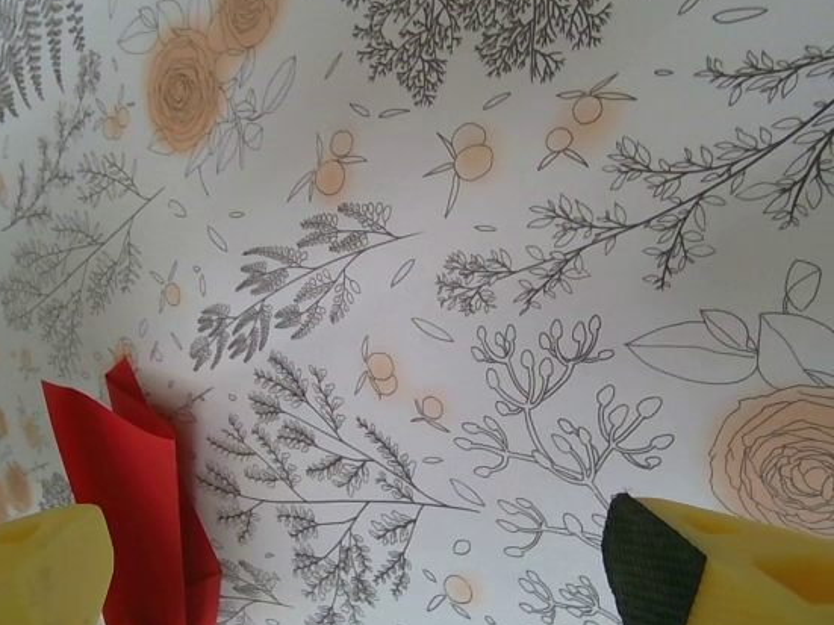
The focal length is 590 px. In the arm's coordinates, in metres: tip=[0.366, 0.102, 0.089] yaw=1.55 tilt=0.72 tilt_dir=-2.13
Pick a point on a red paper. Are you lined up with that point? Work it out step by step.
Red paper: pixel (118, 454)
Going straight down, the gripper lands at: (533, 415)
Gap right in the picture ≈ -0.159 m
Gap up in the picture ≈ -0.035 m
Picture right, in the arm's axes = (cos(yaw), sin(yaw)) = (cos(1.55), sin(1.55)) = (0.021, 1.000)
Picture up, in the arm's axes = (-sin(yaw), cos(yaw)) = (-1.000, 0.021)
Move = gap right × picture right + gap up × picture up = -0.159 × (0.021, 1.000) + (-0.035) × (-1.000, 0.021) = (0.032, -0.160) m
Target = tip + move = (0.366, 0.102) + (0.032, -0.160) = (0.398, -0.058) m
Distance to move = √(0.032² + (-0.160)²) = 0.163 m
Lined up (within 0.02 m)? 0.163 ≥ 0.02, so no
